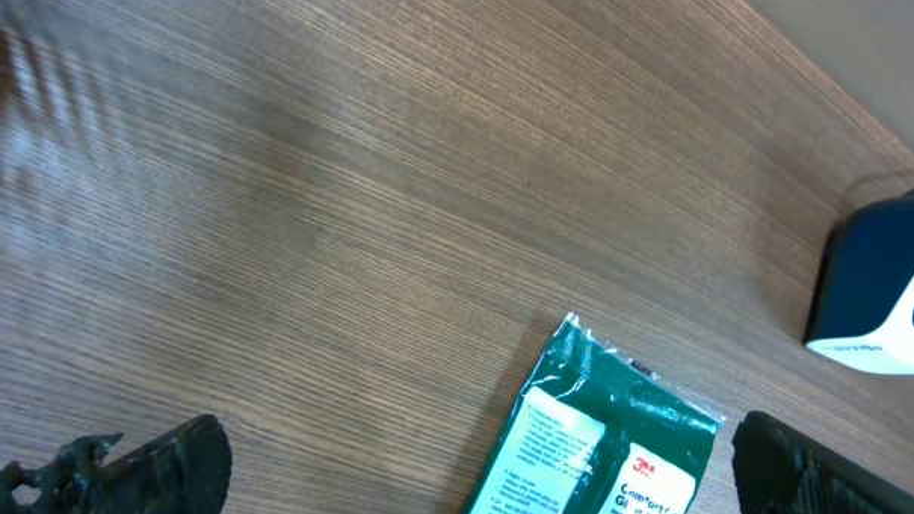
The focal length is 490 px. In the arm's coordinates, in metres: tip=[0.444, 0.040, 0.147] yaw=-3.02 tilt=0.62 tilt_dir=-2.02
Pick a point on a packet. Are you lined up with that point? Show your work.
Packet: at (599, 457)
Going straight down, the gripper lands at: (364, 353)
Gap right in the image ≈ 0.129 m
Gap up in the image ≈ -0.059 m
Image right, in the arm's axes = (cos(yaw), sin(yaw)) = (cos(-3.02), sin(-3.02)) = (-0.993, -0.121)
Image up, in the arm's axes = (-sin(yaw), cos(yaw)) = (0.121, -0.993)
Move = gap right × image right + gap up × image up = 0.129 × (-0.993, -0.121) + (-0.059) × (0.121, -0.993) = (-0.135, 0.043) m
Goal = tip + move = (0.444, 0.040) + (-0.135, 0.043) = (0.309, 0.083) m
Length of the move = √((-0.135)² + 0.043²) = 0.142 m
Lined up (within 0.02 m)? 0.142 ≥ 0.02, so no
